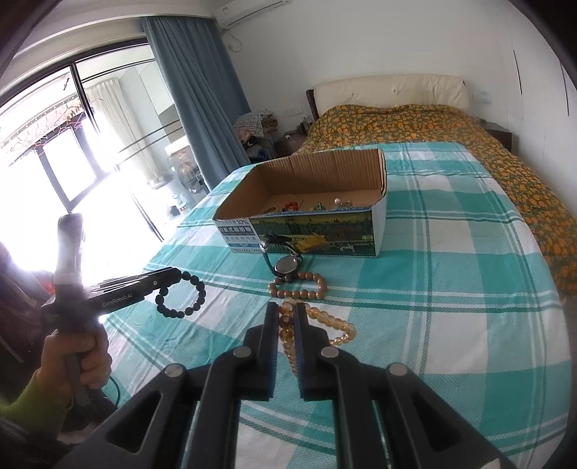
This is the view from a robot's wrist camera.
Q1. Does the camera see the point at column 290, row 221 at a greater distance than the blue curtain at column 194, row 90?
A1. No.

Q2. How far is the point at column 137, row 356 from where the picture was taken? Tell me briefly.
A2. 29.6 cm.

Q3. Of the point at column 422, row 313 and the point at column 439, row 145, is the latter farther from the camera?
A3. Yes.

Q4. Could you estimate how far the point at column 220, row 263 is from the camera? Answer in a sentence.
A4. The camera is 41.9 cm from the point at column 220, row 263.

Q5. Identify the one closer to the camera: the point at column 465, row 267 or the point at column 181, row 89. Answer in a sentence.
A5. That's the point at column 465, row 267.

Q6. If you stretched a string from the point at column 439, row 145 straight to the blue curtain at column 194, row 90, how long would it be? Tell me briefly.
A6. Best guess: 193.3 cm.

